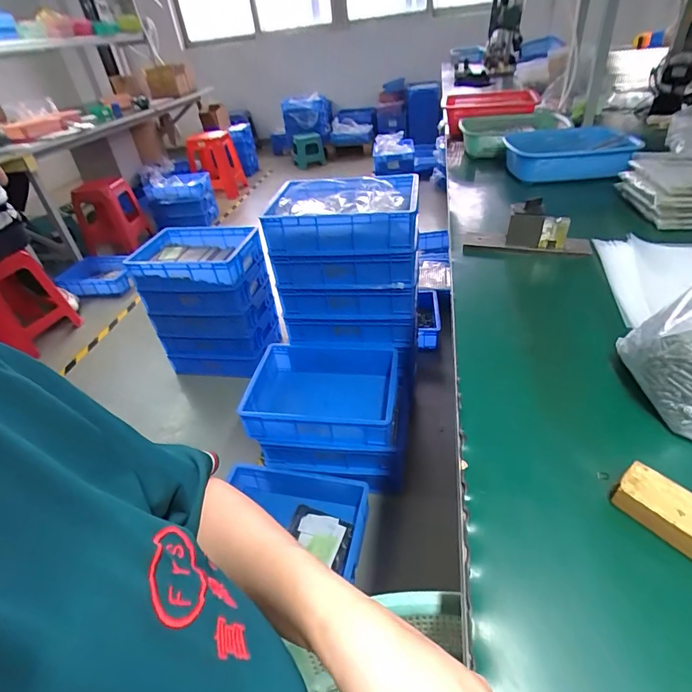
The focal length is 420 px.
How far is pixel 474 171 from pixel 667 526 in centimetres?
99.6

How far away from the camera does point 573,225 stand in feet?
3.141

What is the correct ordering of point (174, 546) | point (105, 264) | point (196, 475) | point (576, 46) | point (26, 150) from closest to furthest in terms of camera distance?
point (174, 546), point (196, 475), point (576, 46), point (26, 150), point (105, 264)

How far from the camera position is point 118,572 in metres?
0.175

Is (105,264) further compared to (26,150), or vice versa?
(105,264)

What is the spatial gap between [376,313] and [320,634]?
100.7cm

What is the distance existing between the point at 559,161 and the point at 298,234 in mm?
639

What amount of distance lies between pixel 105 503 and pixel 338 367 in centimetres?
112.3

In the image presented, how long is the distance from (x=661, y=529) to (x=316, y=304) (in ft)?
3.237

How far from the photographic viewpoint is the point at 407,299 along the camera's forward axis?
3.788 ft

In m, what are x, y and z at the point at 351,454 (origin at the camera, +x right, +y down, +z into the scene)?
(0.014, 0.293, 1.129)

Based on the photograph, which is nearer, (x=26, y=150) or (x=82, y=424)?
(x=82, y=424)

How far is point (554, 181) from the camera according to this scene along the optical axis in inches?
38.47

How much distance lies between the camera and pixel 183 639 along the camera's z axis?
0.571ft

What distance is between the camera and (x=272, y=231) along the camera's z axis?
3.612ft

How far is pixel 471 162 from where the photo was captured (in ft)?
3.992

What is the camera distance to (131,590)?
0.570ft

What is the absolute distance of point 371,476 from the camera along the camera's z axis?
1.170 metres

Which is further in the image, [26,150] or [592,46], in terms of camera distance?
[26,150]

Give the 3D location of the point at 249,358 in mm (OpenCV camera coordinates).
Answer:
(-372, 48, 1608)

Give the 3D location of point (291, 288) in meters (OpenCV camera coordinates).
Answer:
(-0.155, -0.165, 1.194)

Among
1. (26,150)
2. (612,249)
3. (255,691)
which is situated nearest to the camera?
(255,691)

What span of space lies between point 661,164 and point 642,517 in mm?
731
